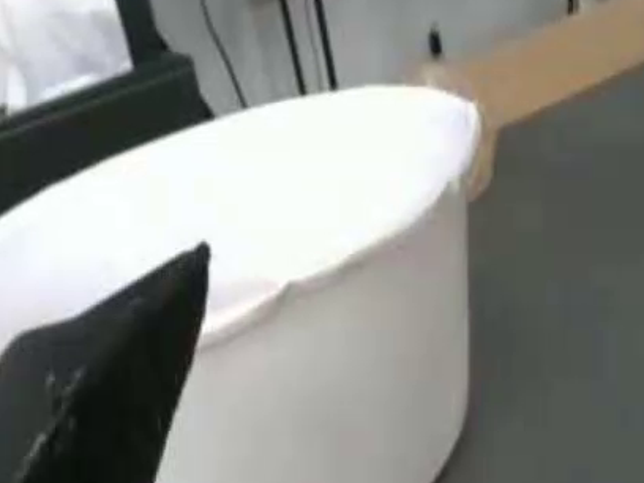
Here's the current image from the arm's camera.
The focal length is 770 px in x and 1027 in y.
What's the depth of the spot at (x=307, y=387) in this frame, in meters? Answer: 0.235 meters
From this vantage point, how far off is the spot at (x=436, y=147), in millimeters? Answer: 344 millimeters
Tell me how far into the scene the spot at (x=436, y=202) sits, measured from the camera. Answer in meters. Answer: 0.245 meters
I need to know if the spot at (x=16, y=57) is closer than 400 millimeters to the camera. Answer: no
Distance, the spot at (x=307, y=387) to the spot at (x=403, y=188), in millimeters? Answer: 151 millimeters
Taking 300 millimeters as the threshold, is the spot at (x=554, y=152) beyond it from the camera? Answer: yes
